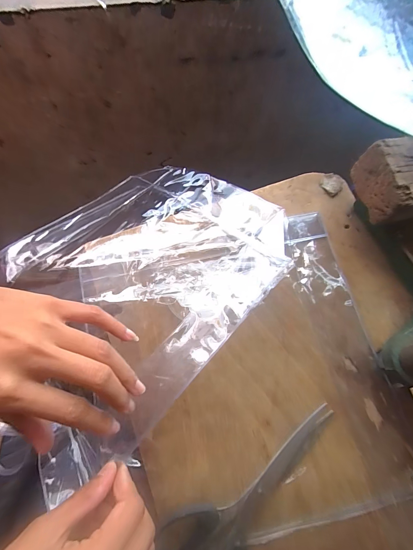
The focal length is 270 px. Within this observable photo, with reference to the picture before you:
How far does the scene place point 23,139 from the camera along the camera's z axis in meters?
0.44

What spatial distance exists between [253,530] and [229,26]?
0.53 m

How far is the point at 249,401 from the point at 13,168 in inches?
21.89

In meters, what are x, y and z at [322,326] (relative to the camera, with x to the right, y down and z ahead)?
(0.121, 0.053, 0.282)

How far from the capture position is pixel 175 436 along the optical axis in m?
0.25

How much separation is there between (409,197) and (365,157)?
2.33 inches

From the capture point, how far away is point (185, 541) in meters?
0.22

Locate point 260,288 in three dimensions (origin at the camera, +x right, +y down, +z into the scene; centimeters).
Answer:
(5.0, 1.3, 25.5)

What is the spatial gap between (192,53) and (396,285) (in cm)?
38.5

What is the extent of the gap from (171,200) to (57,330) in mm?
206

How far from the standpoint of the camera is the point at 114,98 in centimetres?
40.6

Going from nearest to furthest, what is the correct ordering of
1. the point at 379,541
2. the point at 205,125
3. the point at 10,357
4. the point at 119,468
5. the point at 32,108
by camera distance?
1. the point at 10,357
2. the point at 119,468
3. the point at 379,541
4. the point at 32,108
5. the point at 205,125

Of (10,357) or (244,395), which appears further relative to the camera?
(244,395)

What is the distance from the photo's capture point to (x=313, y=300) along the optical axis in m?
0.29

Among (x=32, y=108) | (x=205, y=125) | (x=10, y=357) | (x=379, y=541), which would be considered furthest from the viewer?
(x=205, y=125)

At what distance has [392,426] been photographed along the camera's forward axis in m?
0.25

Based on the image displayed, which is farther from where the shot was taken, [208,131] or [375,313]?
[208,131]

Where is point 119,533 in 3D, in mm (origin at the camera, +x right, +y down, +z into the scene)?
(-50, 149, 156)

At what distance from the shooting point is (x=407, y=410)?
0.25 meters

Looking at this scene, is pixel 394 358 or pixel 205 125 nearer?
pixel 394 358

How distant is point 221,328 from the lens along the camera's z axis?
0.828ft

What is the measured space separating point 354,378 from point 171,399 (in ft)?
0.58

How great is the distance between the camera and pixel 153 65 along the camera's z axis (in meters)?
0.37
